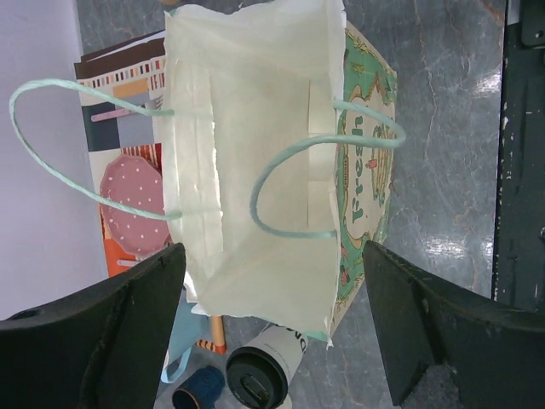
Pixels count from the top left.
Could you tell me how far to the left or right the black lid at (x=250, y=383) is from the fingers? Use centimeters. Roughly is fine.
Left: 3 cm

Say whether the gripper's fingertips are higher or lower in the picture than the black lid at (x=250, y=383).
Higher

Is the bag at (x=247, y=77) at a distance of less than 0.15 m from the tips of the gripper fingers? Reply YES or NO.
NO

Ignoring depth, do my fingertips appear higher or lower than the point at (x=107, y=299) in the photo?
Higher

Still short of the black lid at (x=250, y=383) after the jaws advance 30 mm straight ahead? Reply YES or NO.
NO

